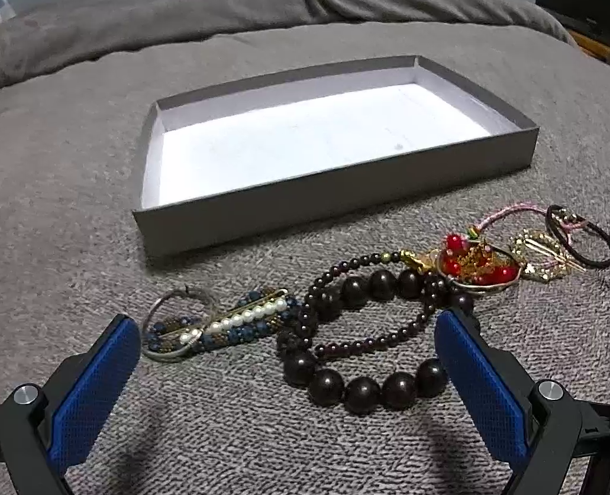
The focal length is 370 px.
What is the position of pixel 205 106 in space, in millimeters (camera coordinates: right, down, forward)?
(-97, -137, 330)

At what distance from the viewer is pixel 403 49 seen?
502 millimetres

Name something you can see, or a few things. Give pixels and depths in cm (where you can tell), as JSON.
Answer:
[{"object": "gold clip", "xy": [539, 257], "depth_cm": 18.5}, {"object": "black hair tie", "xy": [577, 236]}, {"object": "thin dark bead strand", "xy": [358, 303]}, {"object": "large dark bead bracelet", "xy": [364, 385]}, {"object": "rolled grey duvet", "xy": [229, 0], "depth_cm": 61.3}, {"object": "empty grey tray", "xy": [317, 210], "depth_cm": 21.3}]

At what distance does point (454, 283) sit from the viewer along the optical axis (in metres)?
0.164

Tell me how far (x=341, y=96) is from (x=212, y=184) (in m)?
0.181

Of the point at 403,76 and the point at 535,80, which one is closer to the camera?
the point at 403,76

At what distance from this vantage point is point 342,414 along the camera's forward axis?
133mm

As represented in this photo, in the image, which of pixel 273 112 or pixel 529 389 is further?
pixel 273 112

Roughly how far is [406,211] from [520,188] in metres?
0.095

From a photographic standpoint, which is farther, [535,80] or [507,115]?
[535,80]

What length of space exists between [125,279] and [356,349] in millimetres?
138

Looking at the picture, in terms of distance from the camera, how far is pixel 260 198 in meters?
0.195

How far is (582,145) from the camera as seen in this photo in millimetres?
272

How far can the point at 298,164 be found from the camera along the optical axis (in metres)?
0.274

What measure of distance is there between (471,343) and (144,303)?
16.5 cm

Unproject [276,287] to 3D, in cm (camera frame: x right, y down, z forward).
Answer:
(-1.5, 2.1, 18.8)

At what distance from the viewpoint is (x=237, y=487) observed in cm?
10.8

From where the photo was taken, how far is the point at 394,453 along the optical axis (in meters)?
0.115
